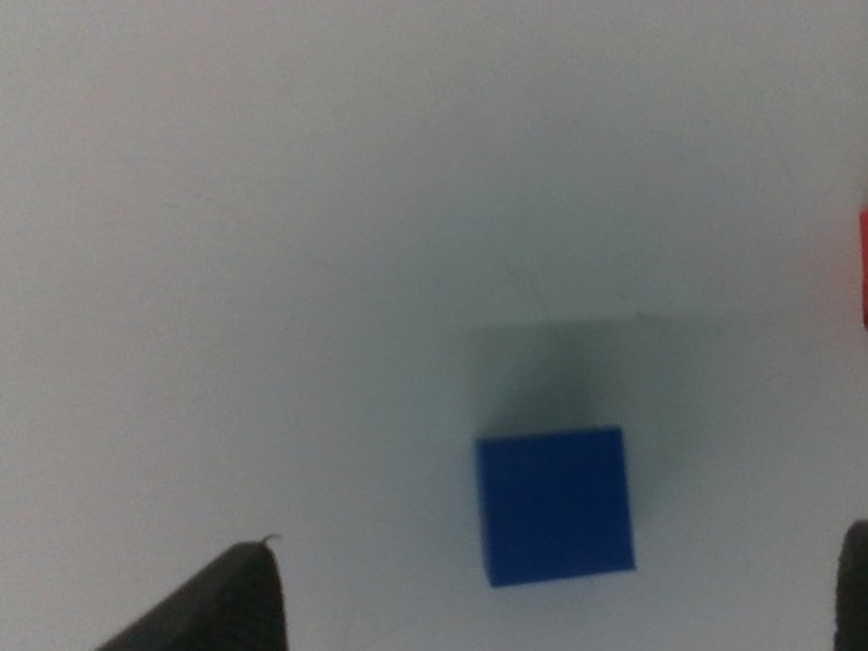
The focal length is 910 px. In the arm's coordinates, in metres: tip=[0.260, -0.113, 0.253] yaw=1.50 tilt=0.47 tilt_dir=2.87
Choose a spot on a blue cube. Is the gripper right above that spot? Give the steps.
Blue cube: at (558, 502)
Going straight down, the gripper lands at: (501, 497)
Gap right in the picture ≈ 0.019 m
Gap up in the picture ≈ -0.003 m
Picture right, in the arm's axes = (cos(yaw), sin(yaw)) = (cos(1.50), sin(1.50)) = (0.071, 0.997)
Picture up, in the arm's axes = (-sin(yaw), cos(yaw)) = (-0.997, 0.071)
Move = gap right * picture right + gap up * picture up = 0.019 * (0.071, 0.997) + (-0.003) * (-0.997, 0.071) = (0.004, 0.019) m
New position = tip + move = (0.260, -0.113) + (0.004, 0.019) = (0.264, -0.094) m
Length of the move = sqrt(0.004^2 + 0.019^2) = 0.019 m
Lined up (within 0.02 m)? 0.019 < 0.02, so yes
